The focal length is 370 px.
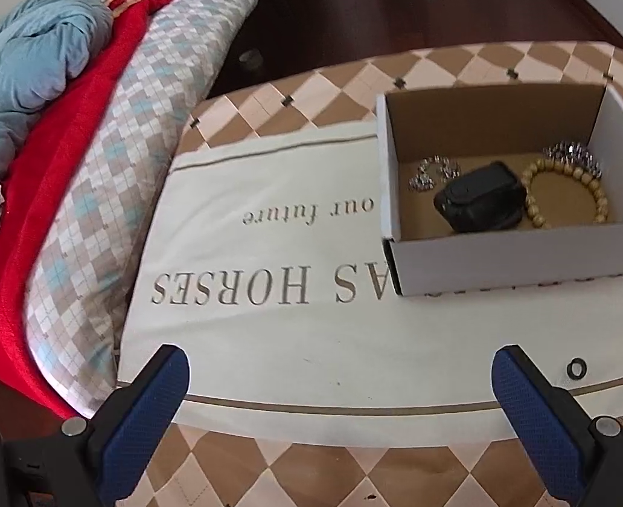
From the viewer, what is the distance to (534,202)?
0.757 ft

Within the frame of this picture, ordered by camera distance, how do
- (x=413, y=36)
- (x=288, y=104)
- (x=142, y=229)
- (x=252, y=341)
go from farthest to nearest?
1. (x=413, y=36)
2. (x=142, y=229)
3. (x=288, y=104)
4. (x=252, y=341)

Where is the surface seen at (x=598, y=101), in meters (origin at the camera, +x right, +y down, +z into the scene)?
(0.213, -0.113, 0.198)

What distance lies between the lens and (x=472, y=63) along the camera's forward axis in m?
0.33

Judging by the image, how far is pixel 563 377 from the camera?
0.18m

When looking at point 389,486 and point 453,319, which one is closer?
point 389,486

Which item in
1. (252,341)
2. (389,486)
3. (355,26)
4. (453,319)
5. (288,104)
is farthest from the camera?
(355,26)

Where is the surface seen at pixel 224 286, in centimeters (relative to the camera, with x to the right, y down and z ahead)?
(-6.8, 2.6, 28.3)

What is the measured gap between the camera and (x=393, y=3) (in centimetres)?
129.7

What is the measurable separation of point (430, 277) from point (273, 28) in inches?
63.97

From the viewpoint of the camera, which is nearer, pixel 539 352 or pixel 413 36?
pixel 539 352

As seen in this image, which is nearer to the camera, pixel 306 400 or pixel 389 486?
pixel 389 486

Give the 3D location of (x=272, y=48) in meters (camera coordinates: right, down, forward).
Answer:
(-0.171, -0.826, 1.338)

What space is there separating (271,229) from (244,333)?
3.41 inches

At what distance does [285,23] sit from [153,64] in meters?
1.18

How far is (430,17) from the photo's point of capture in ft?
3.84

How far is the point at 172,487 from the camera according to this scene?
213 mm

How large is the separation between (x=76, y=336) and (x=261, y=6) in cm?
191.7

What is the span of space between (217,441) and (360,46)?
131.3 centimetres

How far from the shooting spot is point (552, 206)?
22.9cm

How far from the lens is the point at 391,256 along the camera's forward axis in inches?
7.63

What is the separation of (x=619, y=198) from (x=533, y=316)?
0.11 meters

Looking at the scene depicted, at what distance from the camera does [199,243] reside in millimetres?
313
